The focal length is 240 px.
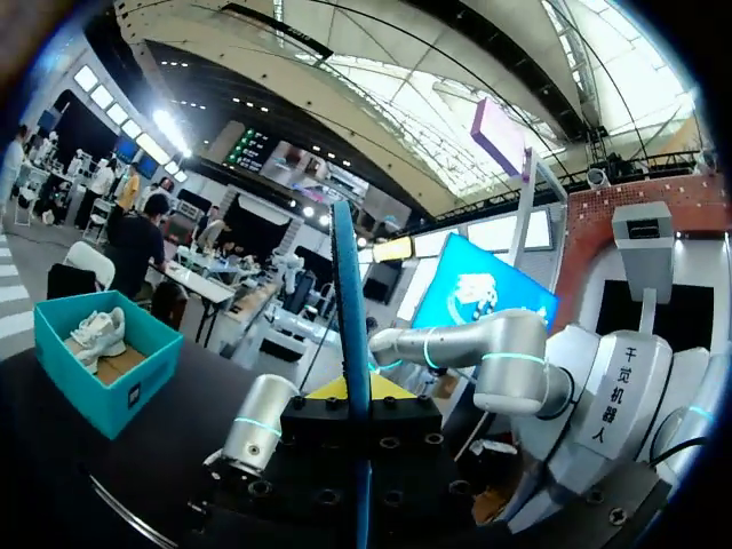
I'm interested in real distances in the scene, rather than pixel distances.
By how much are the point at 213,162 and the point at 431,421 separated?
22.648ft

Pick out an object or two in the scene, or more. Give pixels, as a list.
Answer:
- insole (349, 287)

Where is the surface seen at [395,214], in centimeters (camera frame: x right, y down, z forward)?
(86.6, -179.5, 638.5)

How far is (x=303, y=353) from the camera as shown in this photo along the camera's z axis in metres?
3.148

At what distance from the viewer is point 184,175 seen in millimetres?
4583

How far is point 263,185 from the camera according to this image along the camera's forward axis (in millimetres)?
5445

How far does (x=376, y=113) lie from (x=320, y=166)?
202.9 cm

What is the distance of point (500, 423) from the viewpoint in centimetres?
147.2

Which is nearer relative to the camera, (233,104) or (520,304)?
(520,304)

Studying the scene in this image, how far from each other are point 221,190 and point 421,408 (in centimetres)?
656.0

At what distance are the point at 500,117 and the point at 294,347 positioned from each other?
3605 mm

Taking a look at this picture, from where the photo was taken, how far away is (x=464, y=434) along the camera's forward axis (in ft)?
5.213

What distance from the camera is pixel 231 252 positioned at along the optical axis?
14.726ft

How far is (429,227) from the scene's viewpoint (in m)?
5.800

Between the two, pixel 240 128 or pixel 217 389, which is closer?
pixel 217 389

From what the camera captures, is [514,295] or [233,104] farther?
[233,104]

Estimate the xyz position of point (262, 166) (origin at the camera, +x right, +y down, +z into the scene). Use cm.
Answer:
(-259.3, -293.2, 534.8)

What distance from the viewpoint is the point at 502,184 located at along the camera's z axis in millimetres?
4115
